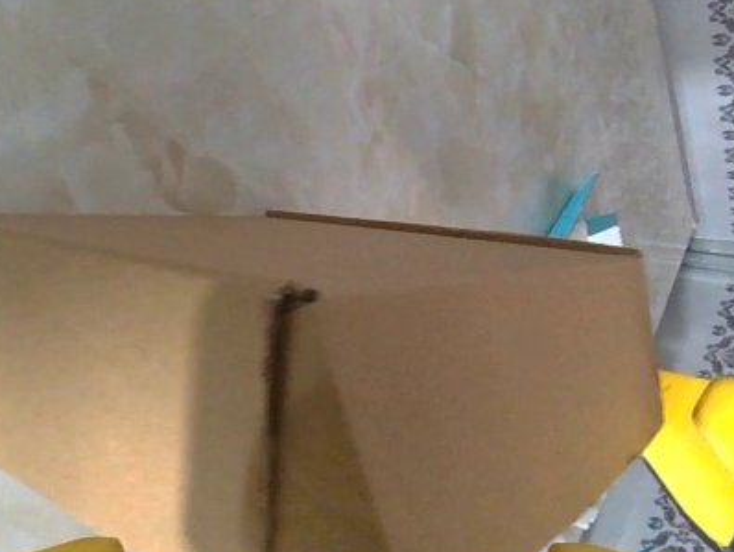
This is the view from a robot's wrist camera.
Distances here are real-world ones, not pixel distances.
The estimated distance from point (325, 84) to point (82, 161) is 4.9 inches.
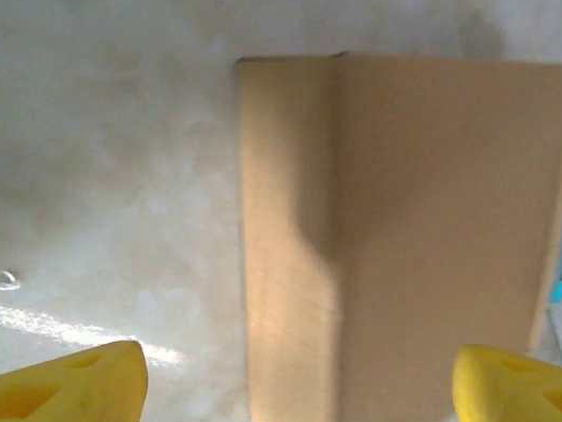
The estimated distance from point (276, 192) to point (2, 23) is 3.3 inches.
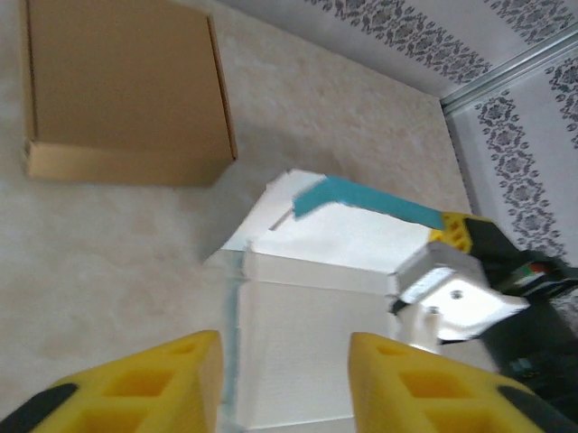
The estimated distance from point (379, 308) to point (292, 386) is 6.4 inches.
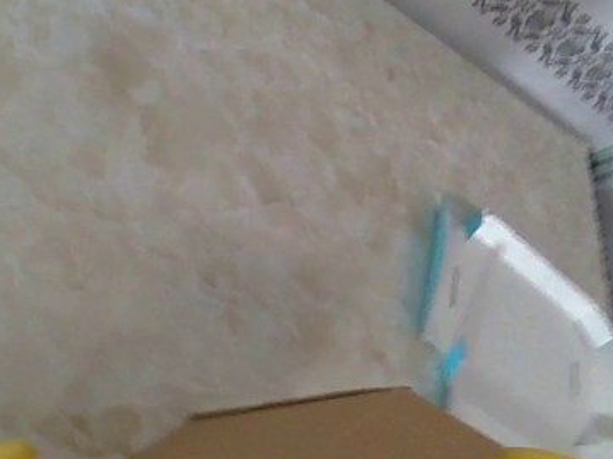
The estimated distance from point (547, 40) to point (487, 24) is 2.7 inches.
